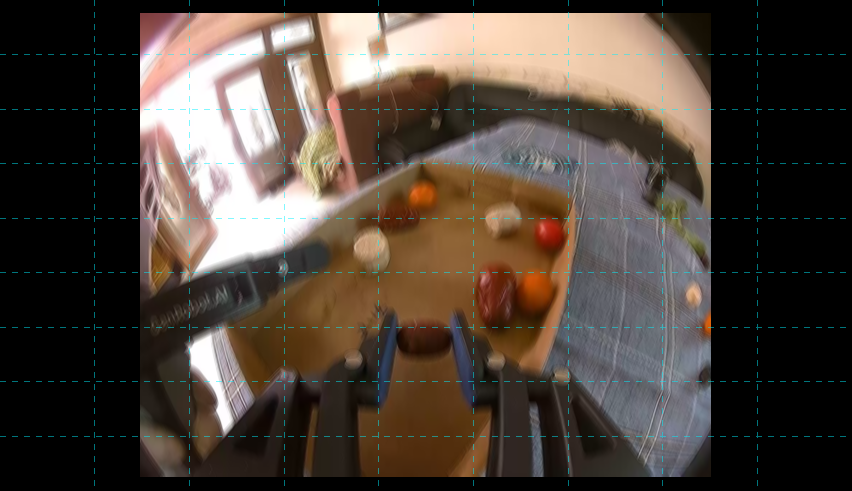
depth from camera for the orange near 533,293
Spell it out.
thirteen centimetres
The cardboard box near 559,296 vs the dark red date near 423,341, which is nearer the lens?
the dark red date
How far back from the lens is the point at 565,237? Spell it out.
eighteen centimetres
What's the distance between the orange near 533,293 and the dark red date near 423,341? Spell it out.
eight centimetres
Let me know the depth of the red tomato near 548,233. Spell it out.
eighteen centimetres
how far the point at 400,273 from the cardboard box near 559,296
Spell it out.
thirteen centimetres
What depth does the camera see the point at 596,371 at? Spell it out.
eleven centimetres
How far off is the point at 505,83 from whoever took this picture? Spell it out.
one hundred twenty centimetres
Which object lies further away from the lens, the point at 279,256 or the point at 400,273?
the point at 400,273
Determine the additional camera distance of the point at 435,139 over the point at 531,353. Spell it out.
one hundred twenty-five centimetres
